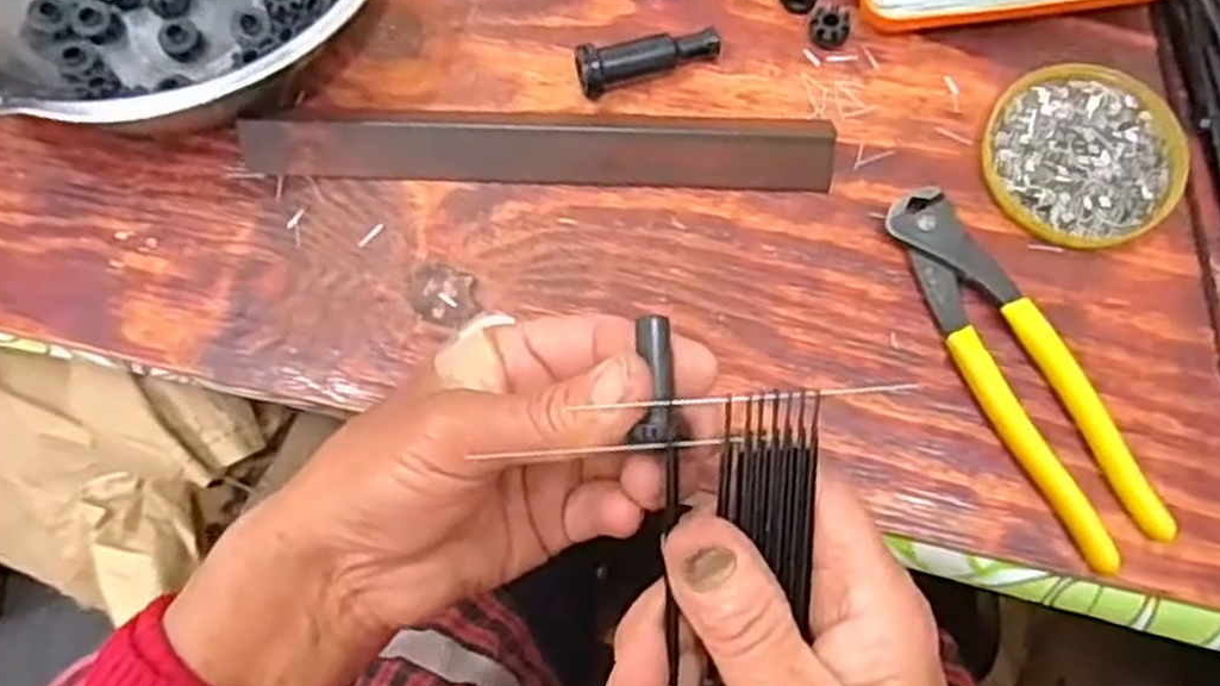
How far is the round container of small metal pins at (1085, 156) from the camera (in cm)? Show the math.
Opposite edges: (979, 156), (1190, 156)
Real size across the view ≈ 9.1 cm
Size in the image = 1190 - 979 = 211 px
Focal length ≈ 950 px
Distance = focal length × real size / size in the image = 950 × 9.1 / 211 = 41.0 cm
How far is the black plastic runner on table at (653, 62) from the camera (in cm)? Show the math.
Opposite edges: (577, 78), (716, 31)
Real size across the view ≈ 6.7 cm
Size in the image = √((716 - 577)² + (78 - 31)²) = 147 px
Distance = focal length × real size / size in the image = 950 × 6.7 / 147 = 43.3 cm
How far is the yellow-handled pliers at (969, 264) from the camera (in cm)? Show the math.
Opposite edges: (898, 198), (1119, 560)
Real size across the view ≈ 17.3 cm
Size in the image = √((1119 - 898)² + (560 - 198)²) = 424 px
Distance = focal length × real size / size in the image = 950 × 17.3 / 424 = 38.8 cm
